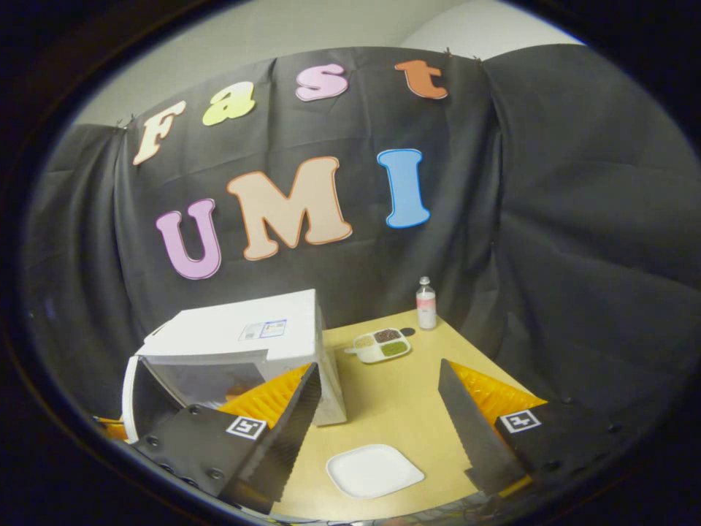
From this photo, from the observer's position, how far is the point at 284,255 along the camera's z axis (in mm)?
742

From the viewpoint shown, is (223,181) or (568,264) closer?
(568,264)

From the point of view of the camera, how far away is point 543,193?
0.542 m

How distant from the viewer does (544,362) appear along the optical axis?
23.55 inches

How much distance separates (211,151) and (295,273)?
1.938 ft

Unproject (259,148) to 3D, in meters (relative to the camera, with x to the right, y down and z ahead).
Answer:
(-0.312, -0.429, 0.649)

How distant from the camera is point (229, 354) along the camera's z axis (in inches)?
12.72

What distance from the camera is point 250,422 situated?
0.213 feet

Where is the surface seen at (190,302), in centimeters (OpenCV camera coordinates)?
(-64.3, 17.0, 75.5)

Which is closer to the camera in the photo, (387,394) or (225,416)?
(225,416)

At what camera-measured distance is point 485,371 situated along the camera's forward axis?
43.1cm

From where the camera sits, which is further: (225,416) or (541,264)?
(541,264)

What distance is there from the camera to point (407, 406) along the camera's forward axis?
401 mm

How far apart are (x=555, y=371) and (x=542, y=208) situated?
27.63 inches

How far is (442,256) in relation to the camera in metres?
0.801

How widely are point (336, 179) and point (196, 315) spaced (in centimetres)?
60.9

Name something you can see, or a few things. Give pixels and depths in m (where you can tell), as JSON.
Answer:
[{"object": "door", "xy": [129, 391]}, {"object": "small bottle", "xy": [426, 303], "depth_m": 0.666}]

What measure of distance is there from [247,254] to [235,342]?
43.5cm
